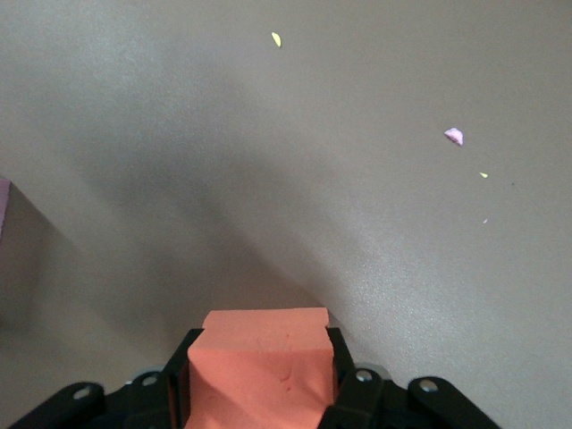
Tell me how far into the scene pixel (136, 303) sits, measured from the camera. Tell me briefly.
Pixel (136, 303) appears at a camera distance of 18.7 centimeters.

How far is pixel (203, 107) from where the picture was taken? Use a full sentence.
The estimated depth of pixel (203, 107) from the camera is 18.7 centimeters.

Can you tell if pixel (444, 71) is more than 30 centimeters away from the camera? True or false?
false

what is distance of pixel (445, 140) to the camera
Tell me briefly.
The picture puts pixel (445, 140) at a depth of 18.5 centimeters.

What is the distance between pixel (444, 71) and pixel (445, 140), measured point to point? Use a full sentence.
The direct distance between pixel (444, 71) and pixel (445, 140) works out to 3.7 centimeters.

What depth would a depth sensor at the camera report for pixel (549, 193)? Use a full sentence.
From the look of it, pixel (549, 193) is 18.4 centimeters from the camera.

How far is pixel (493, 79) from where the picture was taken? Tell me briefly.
Pixel (493, 79) has a depth from the camera of 18.4 centimeters.

